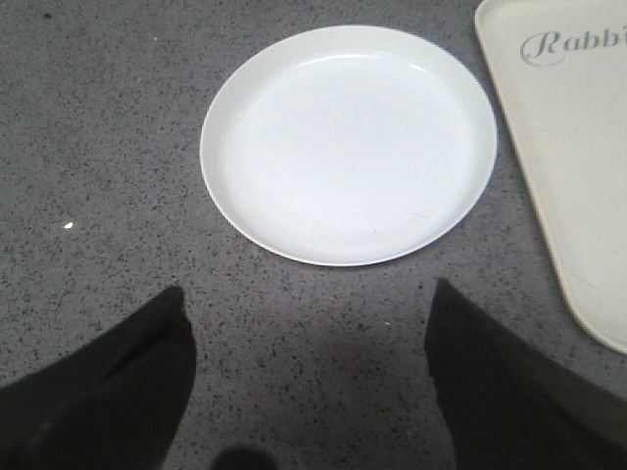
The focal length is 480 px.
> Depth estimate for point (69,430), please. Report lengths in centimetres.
6.6
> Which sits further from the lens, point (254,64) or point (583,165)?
point (254,64)
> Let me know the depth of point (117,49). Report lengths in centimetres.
39.2
